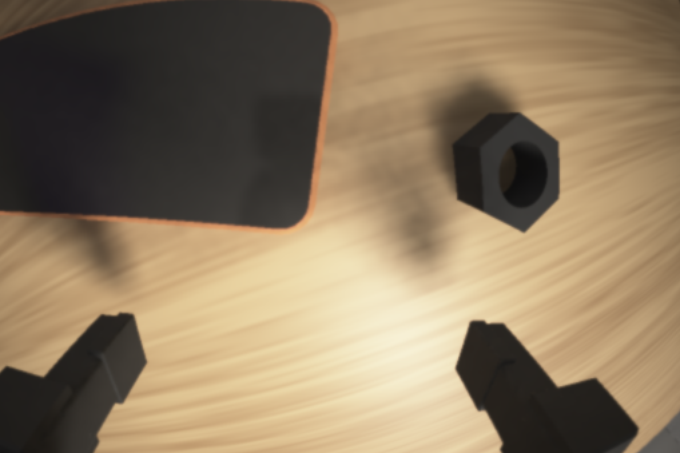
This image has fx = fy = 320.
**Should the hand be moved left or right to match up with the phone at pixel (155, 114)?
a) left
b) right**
a

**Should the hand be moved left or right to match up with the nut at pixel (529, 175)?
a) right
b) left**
a

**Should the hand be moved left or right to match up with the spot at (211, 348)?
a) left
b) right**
a

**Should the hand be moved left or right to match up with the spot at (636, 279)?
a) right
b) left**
a

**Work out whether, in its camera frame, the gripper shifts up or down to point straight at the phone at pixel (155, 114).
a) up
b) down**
a

